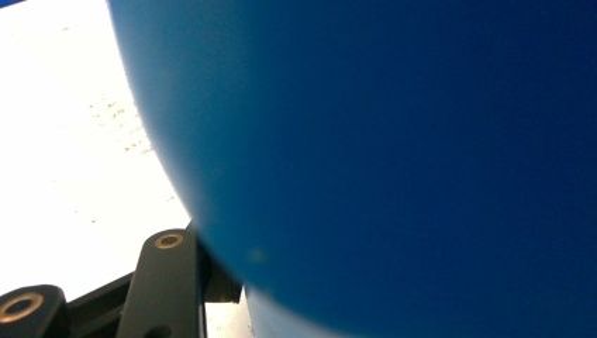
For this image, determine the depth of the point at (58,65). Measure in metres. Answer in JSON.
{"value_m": 0.247}
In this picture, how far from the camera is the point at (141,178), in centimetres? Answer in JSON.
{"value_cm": 18.5}
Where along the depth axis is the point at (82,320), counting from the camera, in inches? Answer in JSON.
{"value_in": 2.7}
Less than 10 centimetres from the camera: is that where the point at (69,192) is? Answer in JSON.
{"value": false}
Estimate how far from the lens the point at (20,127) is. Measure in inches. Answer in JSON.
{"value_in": 8.1}
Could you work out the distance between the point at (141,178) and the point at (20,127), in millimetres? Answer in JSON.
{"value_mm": 101}
